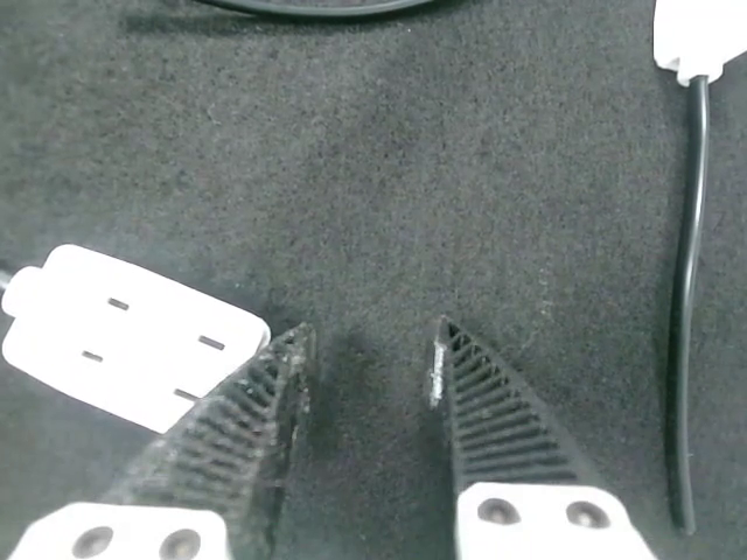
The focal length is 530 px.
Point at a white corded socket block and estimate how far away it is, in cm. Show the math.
Location: (112, 333)
Edges: (99, 406), (154, 273)
Apparent size = √((154 − 99)² + (406 − 273)²) = 144 px
True size ≈ 3.1 cm
Distance from the camera = focal length × true size ÷ apparent size = 530 × 3.1 ÷ 144 = 11.4 cm
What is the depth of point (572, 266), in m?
0.151
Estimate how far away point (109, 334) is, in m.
0.117
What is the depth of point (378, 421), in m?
0.137
